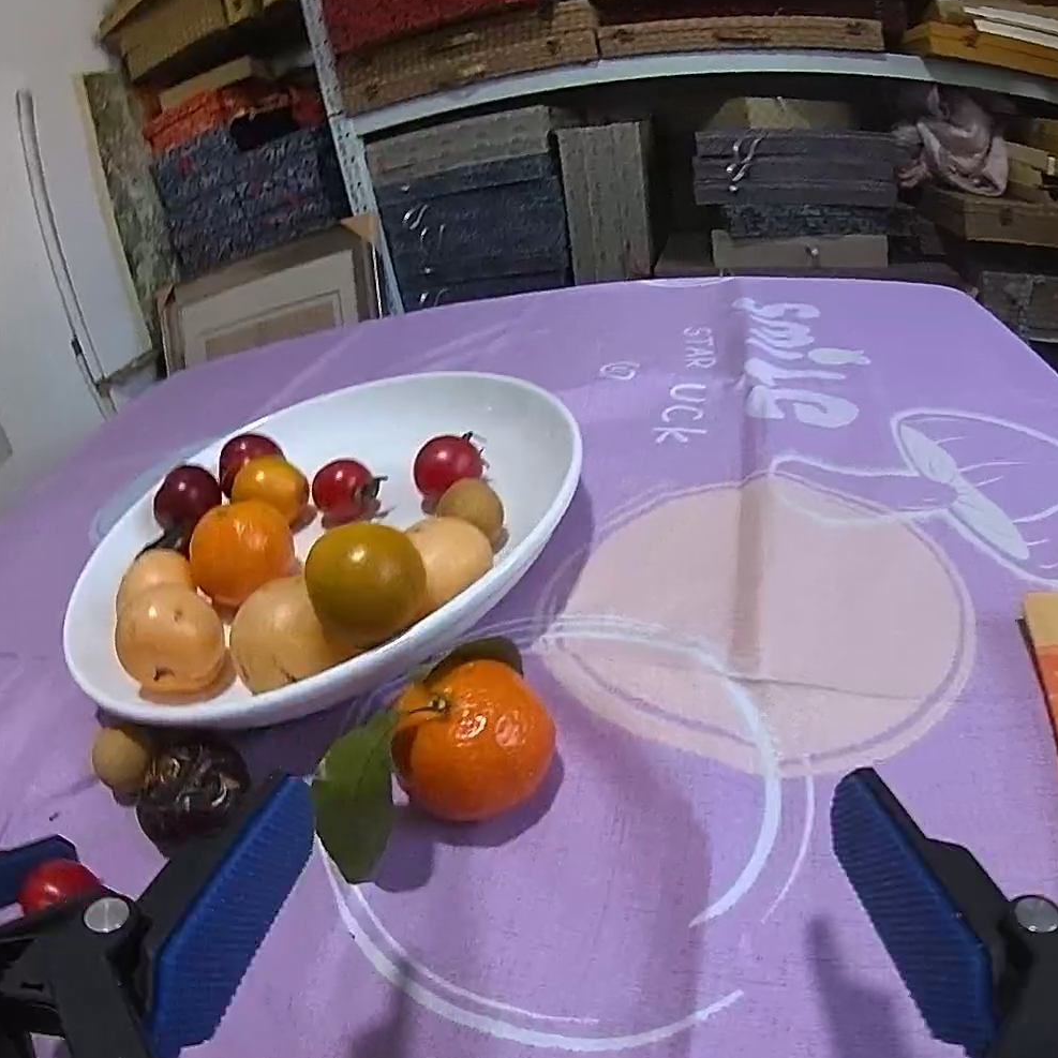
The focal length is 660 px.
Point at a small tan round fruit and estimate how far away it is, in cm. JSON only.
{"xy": [471, 503], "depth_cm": 25.1}
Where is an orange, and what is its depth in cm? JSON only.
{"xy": [476, 740], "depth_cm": 16.2}
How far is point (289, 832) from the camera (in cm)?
10.1
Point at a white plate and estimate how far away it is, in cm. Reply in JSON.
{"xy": [381, 425], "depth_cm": 36.5}
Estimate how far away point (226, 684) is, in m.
0.23
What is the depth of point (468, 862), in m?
0.17
